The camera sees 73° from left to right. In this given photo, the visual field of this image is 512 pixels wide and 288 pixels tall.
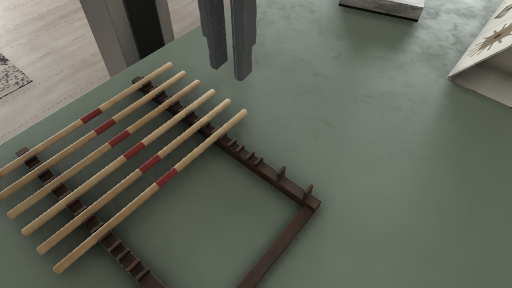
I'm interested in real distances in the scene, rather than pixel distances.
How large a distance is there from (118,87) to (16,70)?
156.1 cm

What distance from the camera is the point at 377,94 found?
0.596m

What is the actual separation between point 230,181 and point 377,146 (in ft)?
0.749

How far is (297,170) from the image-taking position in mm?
496

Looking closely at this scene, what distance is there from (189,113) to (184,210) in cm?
15.3

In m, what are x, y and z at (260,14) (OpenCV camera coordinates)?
(0.010, -0.276, 0.741)

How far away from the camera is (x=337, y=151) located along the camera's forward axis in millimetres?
518

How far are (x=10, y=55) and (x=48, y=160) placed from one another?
1796mm

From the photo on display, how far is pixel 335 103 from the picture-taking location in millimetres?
580

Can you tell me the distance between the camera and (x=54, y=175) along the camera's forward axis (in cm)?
46.4

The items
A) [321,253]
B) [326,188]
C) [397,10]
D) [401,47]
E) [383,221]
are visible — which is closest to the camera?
[321,253]

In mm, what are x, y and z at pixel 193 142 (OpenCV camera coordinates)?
(-94, -2, 524)

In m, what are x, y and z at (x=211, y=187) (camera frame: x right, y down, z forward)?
(-0.061, 0.060, 0.476)

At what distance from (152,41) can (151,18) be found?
0.078 meters

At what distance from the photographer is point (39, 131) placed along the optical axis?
53.1 cm

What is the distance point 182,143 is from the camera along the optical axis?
0.522 meters

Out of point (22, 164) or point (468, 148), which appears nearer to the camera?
point (22, 164)

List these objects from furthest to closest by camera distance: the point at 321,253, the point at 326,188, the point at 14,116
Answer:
the point at 14,116 → the point at 326,188 → the point at 321,253

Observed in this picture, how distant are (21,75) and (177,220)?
1751mm

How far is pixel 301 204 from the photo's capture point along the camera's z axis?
1.497ft

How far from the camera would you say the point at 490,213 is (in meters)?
0.460

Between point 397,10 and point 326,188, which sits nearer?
point 326,188

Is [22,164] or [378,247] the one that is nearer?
[378,247]
